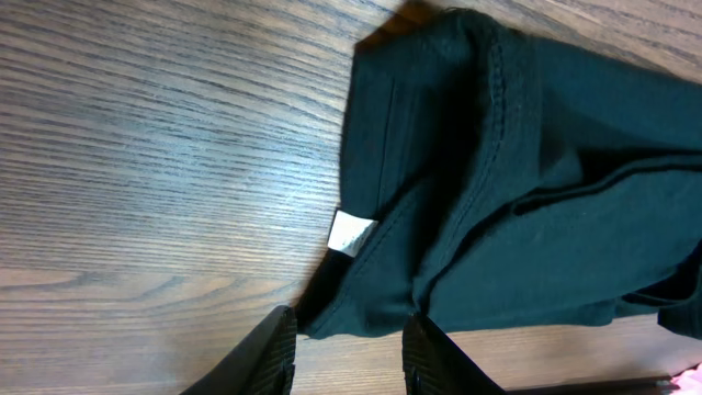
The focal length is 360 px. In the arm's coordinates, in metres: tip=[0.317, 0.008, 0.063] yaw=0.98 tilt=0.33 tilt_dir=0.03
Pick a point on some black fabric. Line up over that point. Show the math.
Black fabric: at (468, 114)
Going straight down, the gripper lands at: (316, 165)
Error right in the picture ≈ 0.058 m
Error up in the picture ≈ 0.022 m
Picture right, in the arm's axes = (cos(yaw), sin(yaw)) = (cos(0.98), sin(0.98)) = (0.557, 0.830)
Picture up, in the arm's axes = (-sin(yaw), cos(yaw)) = (-0.830, 0.557)
Move = error right · picture right + error up · picture up = 0.058 · (0.557, 0.830) + 0.022 · (-0.830, 0.557) = (0.014, 0.060) m
Target = tip + move = (0.317, 0.008) + (0.014, 0.060) = (0.331, 0.068) m
Length of the move = √(0.014² + 0.060²) = 0.062 m
Lined up before the move (within 0.02 m)? 0.062 ≥ 0.02, so no
